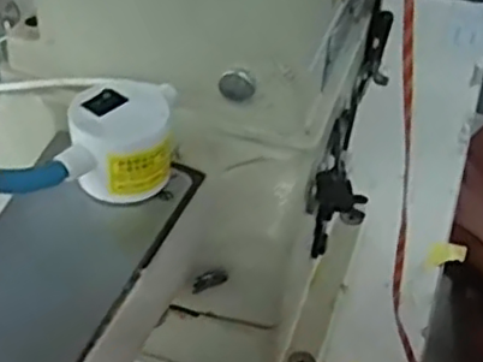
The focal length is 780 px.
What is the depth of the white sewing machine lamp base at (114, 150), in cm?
29.5
